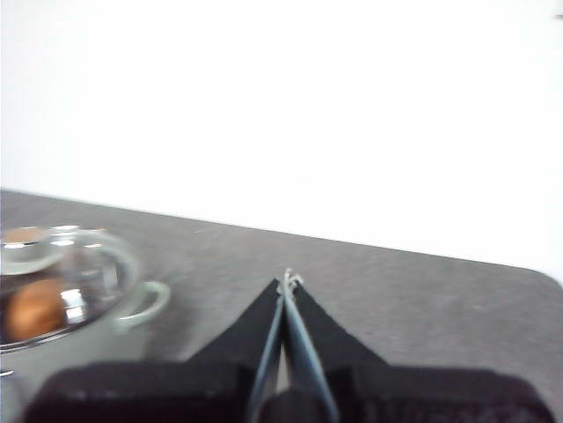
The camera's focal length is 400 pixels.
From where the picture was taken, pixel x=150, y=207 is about 92.9 cm away.
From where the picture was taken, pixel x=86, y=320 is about 40.5 cm away.
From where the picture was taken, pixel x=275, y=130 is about 79.5 cm away.
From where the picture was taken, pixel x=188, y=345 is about 56.0 cm away.
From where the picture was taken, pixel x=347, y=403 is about 6.0 cm away.
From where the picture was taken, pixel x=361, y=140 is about 77.1 cm away.
